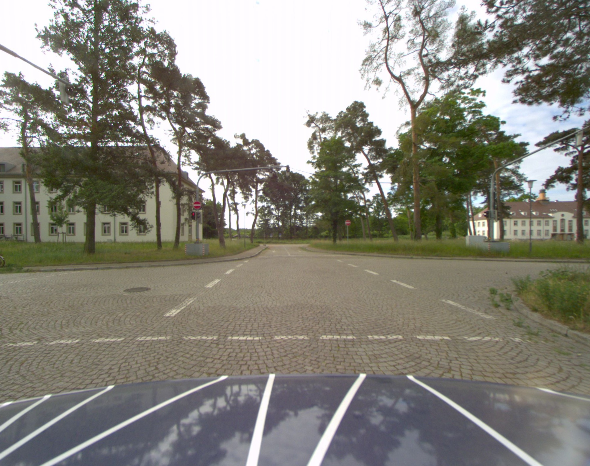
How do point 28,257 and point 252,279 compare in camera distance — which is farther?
point 28,257

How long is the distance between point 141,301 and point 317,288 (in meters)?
5.18

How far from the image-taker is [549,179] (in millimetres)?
32205

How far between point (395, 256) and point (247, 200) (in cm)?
3584

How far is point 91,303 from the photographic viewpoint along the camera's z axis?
6.58 meters

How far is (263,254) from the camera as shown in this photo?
26.0 meters

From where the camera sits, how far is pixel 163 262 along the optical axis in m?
16.4

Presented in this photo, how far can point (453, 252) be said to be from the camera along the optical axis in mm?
22183

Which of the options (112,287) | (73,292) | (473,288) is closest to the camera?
(73,292)

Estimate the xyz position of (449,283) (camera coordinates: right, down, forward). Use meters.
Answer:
(5.56, 1.84, 10.27)

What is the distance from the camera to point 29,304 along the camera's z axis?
646 cm

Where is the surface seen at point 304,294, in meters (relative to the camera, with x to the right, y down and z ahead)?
(0.24, 1.79, 7.85)

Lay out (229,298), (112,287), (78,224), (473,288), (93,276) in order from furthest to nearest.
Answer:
(78,224)
(93,276)
(473,288)
(112,287)
(229,298)

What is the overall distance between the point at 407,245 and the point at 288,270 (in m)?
15.5

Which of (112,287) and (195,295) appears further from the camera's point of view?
(112,287)

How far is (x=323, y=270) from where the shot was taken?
13.5m

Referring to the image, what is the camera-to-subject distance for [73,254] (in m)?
16.3

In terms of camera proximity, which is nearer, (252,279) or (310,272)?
(252,279)

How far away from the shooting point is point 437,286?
9621 mm

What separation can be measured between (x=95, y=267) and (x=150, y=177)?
7689mm

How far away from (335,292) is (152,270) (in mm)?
10074

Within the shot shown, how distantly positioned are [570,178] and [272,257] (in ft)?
110

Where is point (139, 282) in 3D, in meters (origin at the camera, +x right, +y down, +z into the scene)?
(-5.86, 1.84, 9.55)
